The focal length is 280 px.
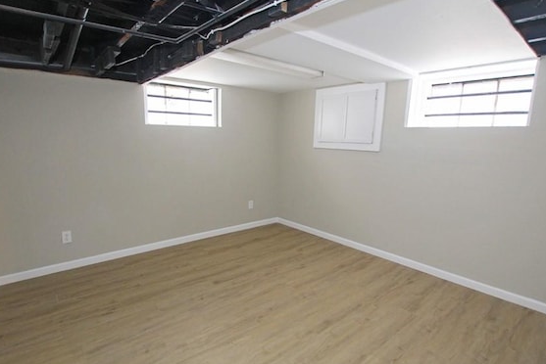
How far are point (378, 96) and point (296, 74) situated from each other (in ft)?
3.75

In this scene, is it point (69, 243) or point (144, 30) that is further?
point (69, 243)

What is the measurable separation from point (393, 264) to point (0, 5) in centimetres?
394

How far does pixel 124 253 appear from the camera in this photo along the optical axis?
343 cm

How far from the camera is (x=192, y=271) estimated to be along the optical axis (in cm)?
310

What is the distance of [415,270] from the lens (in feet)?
10.7

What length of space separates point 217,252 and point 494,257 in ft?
9.93

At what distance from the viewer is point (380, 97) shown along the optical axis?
3558 millimetres

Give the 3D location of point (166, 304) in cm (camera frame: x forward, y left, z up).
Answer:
(246, 95, -109)

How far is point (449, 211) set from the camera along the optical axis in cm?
304

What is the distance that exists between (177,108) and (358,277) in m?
3.12

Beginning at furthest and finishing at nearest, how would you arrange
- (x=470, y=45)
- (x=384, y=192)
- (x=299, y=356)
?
(x=384, y=192) → (x=470, y=45) → (x=299, y=356)

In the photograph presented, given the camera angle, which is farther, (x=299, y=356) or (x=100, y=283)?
(x=100, y=283)

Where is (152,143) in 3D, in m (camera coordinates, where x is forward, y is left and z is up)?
(3.52, 1.50, 0.48)

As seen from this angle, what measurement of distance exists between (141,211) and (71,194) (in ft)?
2.53

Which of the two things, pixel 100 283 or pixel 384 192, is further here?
pixel 384 192

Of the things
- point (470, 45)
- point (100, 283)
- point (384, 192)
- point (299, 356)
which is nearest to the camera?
point (299, 356)

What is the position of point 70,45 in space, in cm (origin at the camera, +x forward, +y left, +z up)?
(203, 145, 97)

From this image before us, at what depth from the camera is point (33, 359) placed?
5.94 ft

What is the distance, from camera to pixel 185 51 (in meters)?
2.19

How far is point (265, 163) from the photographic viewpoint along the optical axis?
477 cm

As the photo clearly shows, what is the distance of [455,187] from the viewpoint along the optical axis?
2.98 metres

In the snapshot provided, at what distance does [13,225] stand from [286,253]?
2.92 m
